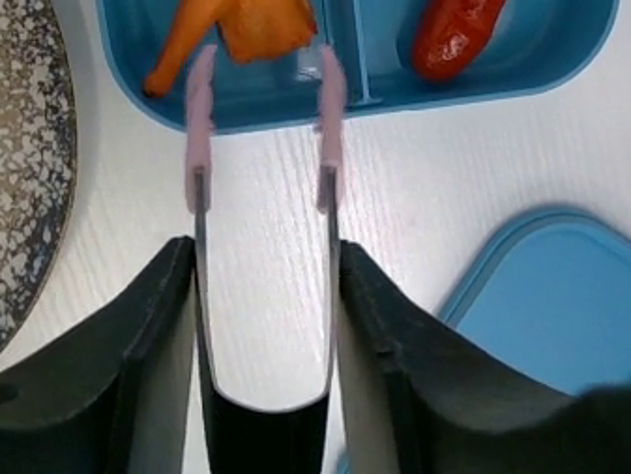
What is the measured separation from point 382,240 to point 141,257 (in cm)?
10.4

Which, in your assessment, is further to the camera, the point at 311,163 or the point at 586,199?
the point at 586,199

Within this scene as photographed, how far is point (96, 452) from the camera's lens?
5.2cm

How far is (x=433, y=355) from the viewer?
90 millimetres

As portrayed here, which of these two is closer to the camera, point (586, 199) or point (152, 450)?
point (152, 450)

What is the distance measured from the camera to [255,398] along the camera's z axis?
332 mm

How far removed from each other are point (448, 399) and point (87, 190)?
250 mm

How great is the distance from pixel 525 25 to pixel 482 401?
10.28 inches

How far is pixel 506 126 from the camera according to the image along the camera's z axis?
31.6cm

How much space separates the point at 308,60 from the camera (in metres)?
0.292

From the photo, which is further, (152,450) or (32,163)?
(32,163)

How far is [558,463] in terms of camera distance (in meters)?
0.038

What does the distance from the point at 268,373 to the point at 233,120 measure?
0.117 m

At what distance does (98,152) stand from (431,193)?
14.2cm

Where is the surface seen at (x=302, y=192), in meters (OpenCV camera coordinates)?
(-0.006, -0.019, 0.310)

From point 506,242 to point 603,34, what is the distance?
0.098 metres

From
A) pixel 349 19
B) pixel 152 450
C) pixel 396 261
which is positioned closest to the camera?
pixel 152 450

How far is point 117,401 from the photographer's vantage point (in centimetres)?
7.2

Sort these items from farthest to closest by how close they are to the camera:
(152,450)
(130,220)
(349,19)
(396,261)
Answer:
(396,261) → (130,220) → (349,19) → (152,450)

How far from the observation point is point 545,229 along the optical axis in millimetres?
321

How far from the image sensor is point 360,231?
0.319 metres

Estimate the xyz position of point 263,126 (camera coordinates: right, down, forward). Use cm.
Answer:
(-2.0, -4.1, 27.0)

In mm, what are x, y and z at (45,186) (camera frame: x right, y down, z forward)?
(-105, -20, 278)
